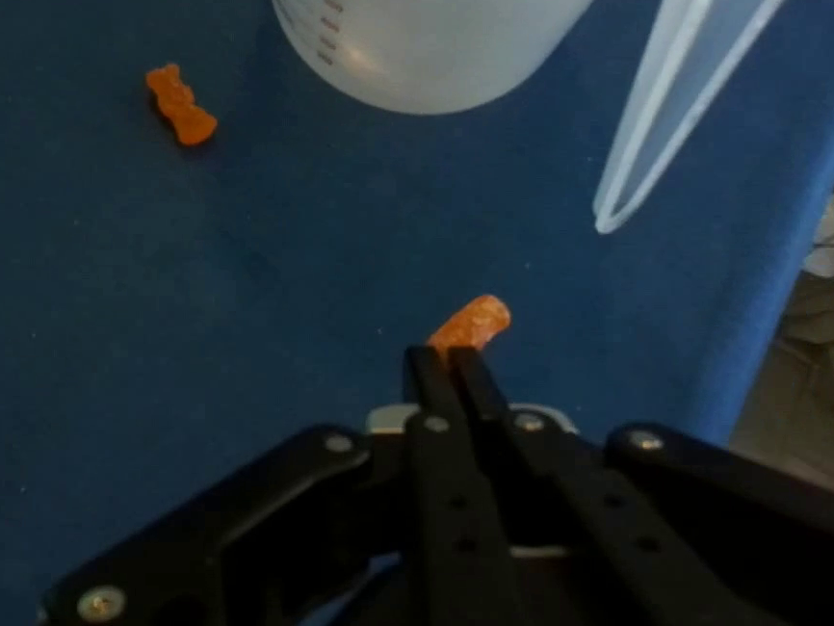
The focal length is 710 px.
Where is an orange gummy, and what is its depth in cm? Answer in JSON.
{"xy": [195, 123], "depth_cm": 23.5}
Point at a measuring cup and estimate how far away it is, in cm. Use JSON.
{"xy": [426, 32], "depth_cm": 18.8}
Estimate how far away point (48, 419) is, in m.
0.21
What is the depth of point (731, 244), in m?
0.25
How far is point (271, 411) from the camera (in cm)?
22.1
